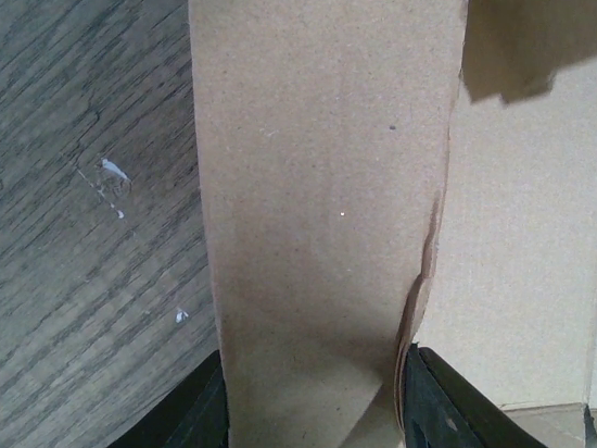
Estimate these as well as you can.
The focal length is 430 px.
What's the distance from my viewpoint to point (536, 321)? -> Estimated at 18.7 centimetres.
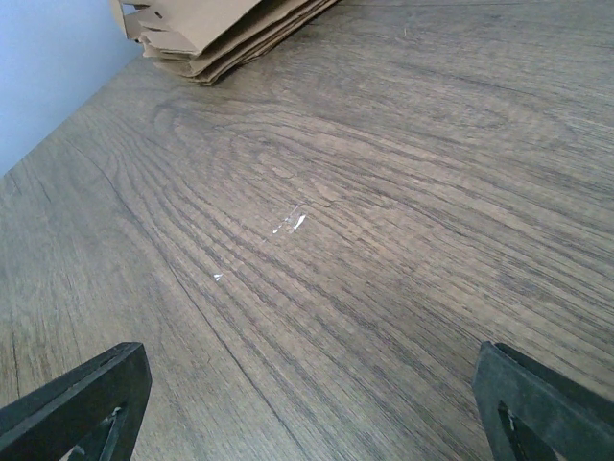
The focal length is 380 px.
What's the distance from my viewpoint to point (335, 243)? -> Estimated at 21.6 centimetres.
